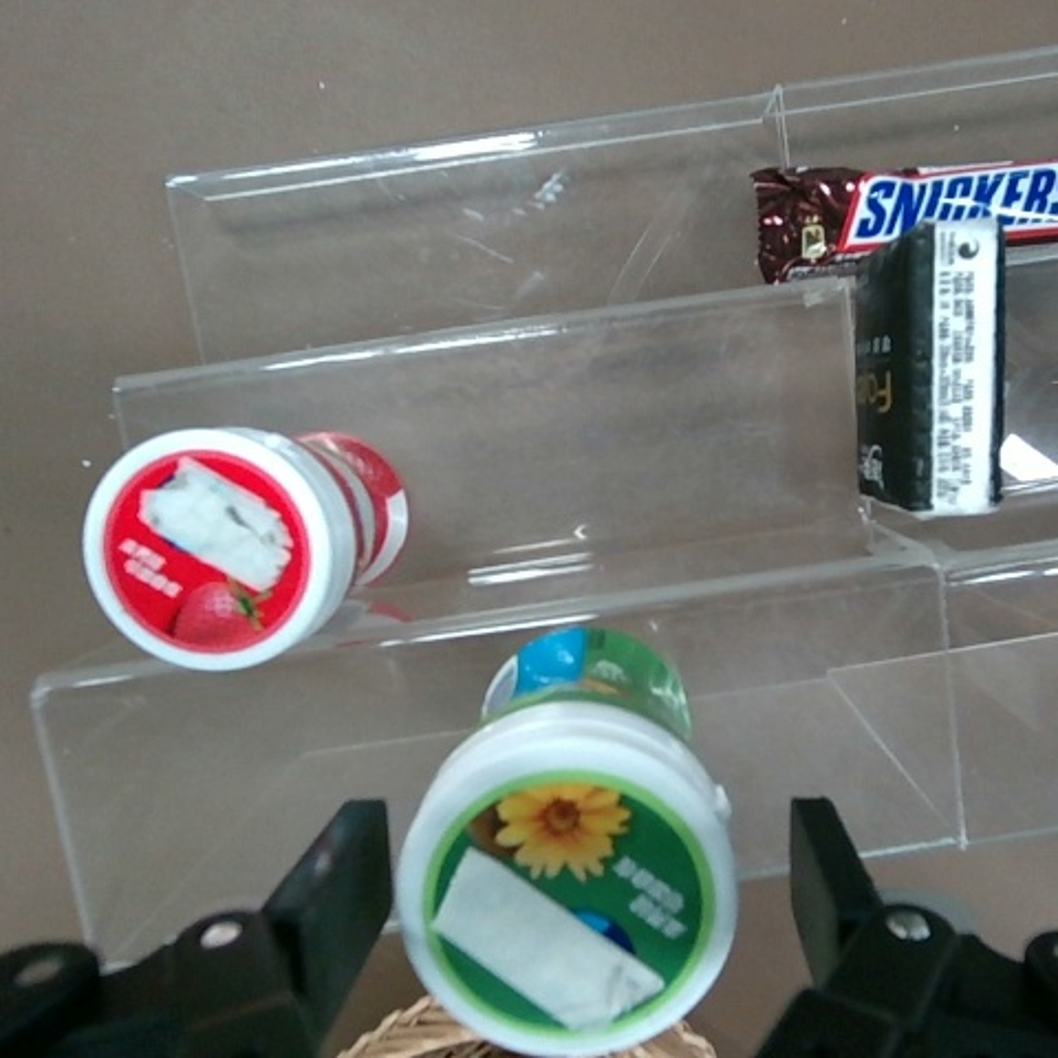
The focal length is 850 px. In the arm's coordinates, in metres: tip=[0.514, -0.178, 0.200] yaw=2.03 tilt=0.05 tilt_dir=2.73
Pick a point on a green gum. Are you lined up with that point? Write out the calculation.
Green gum: pixel (569, 869)
Where the gripper would land: (592, 822)
Gap right in the image ≈ -0.002 m
Gap up in the image ≈ 0.002 m
Image right, in the arm's axes = (cos(yaw), sin(yaw)) = (cos(2.03), sin(2.03)) = (-0.443, 0.896)
Image up, in the arm's axes = (-sin(yaw), cos(yaw)) = (-0.896, -0.443)
Move = gap right × image right + gap up × image up = -0.002 × (-0.443, 0.896) + 0.002 × (-0.896, -0.443) = (-0.001, -0.003) m
Target = tip + move = (0.514, -0.178) + (-0.001, -0.003) = (0.513, -0.181) m
Length of the move = √((-0.001)² + (-0.003)²) = 0.003 m
Lined up (within 0.02 m)? 0.003 < 0.02, so yes
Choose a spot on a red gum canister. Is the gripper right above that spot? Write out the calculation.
Red gum canister: pixel (230, 541)
Where the gripper would land: (592, 822)
Gap right in the image ≈ -0.078 m
Gap up in the image ≈ 0.049 m
Image right, in the arm's axes = (cos(yaw), sin(yaw)) = (cos(2.03), sin(2.03)) = (-0.443, 0.896)
Image up, in the arm's axes = (-sin(yaw), cos(yaw)) = (-0.896, -0.443)
Move = gap right × image right + gap up × image up = -0.078 × (-0.443, 0.896) + 0.049 × (-0.896, -0.443) = (-0.009, -0.092) m
Target = tip + move = (0.514, -0.178) + (-0.009, -0.092) = (0.505, -0.270) m
Length of the move = √((-0.009)² + (-0.092)²) = 0.092 m
Lined up (within 0.02 m)? 0.092 ≥ 0.02, so no
